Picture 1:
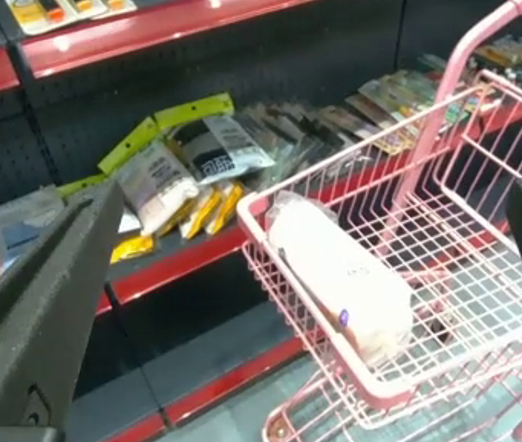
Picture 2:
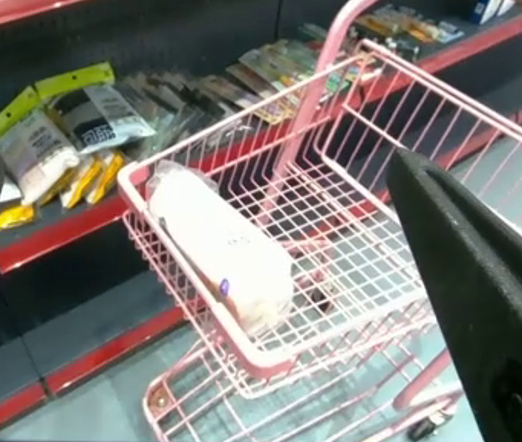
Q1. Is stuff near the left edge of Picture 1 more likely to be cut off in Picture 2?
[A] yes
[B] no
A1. [A]

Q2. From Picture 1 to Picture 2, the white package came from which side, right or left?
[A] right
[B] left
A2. [A]

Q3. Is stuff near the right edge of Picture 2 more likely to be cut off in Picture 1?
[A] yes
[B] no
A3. [A]

